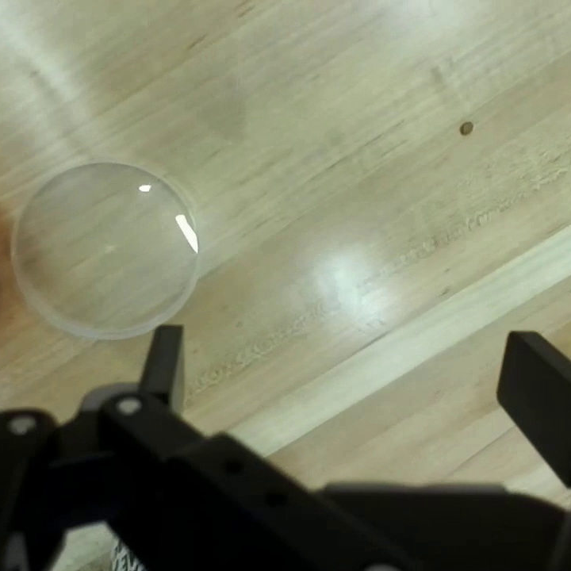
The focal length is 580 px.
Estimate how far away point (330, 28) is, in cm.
23.2
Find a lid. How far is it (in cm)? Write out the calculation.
Position in the image: (105, 244)
Edge pixels: (12, 251), (197, 251)
Apparent span = 197 − 12 = 185 px
True span ≈ 7.7 cm
Depth = focal length × true span / apparent span = 580 × 7.7 / 185 = 24.1 cm
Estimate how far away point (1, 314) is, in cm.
24.9
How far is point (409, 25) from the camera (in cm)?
23.7
